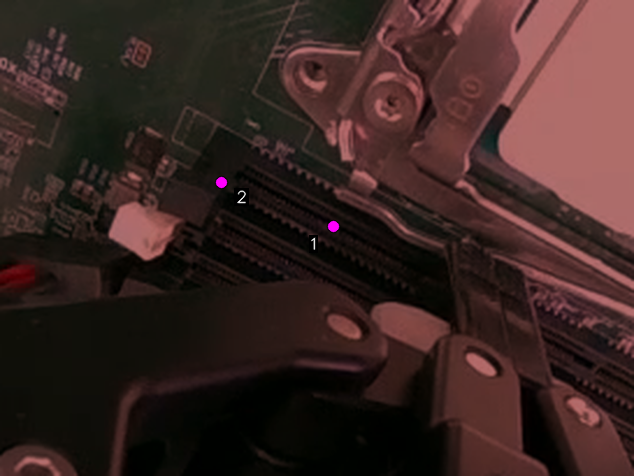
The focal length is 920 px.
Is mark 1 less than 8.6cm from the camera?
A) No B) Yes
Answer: A)
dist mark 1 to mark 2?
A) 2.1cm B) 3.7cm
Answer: A)
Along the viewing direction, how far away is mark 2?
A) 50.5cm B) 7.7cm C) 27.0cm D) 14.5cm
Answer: D)
